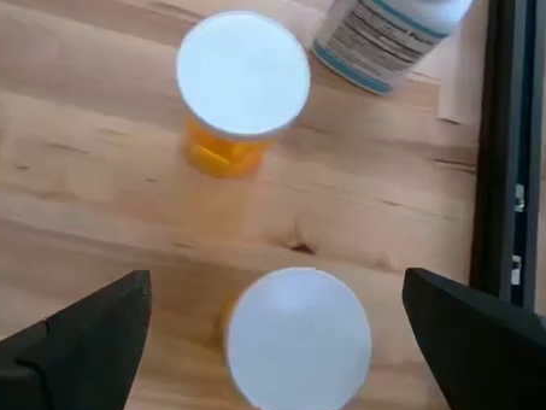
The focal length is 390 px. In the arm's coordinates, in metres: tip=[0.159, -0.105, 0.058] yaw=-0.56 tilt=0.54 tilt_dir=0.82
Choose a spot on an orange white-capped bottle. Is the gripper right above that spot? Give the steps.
Orange white-capped bottle: at (297, 343)
Going straight down, the gripper lands at: (277, 283)
Gap right in the picture ≈ 0.006 m
Gap up in the picture ≈ -0.017 m
Picture right, in the arm's axes = (cos(yaw), sin(yaw)) = (cos(-0.56), sin(-0.56)) = (0.847, -0.531)
Picture up, in the arm's axes = (-sin(yaw), cos(yaw)) = (0.531, 0.847)
Move = gap right × picture right + gap up × picture up = 0.006 × (0.847, -0.531) + (-0.017) × (0.531, 0.847) = (-0.004, -0.018) m
New position = tip + move = (0.159, -0.105) + (-0.004, -0.018) = (0.155, -0.123) m
Length of the move = √((-0.004)² + (-0.018)²) = 0.018 m
Lined up (within 0.02 m)? 0.018 < 0.02, so yes
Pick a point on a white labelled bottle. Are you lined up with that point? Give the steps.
White labelled bottle: at (387, 36)
Going straight down, the gripper lands at: (277, 283)
Gap right in the picture ≈ 0.055 m
Gap up in the picture ≈ 0.105 m
Picture right, in the arm's axes = (cos(yaw), sin(yaw)) = (cos(-0.56), sin(-0.56)) = (0.847, -0.531)
Picture up, in the arm's axes = (-sin(yaw), cos(yaw)) = (0.531, 0.847)
Move = gap right × picture right + gap up × picture up = 0.055 × (0.847, -0.531) + 0.105 × (0.531, 0.847) = (0.102, 0.060) m
New position = tip + move = (0.159, -0.105) + (0.102, 0.060) = (0.261, -0.045) m
Length of the move = √(0.102² + 0.060²) = 0.118 m
Lined up (within 0.02 m)? 0.118 ≥ 0.02, so no
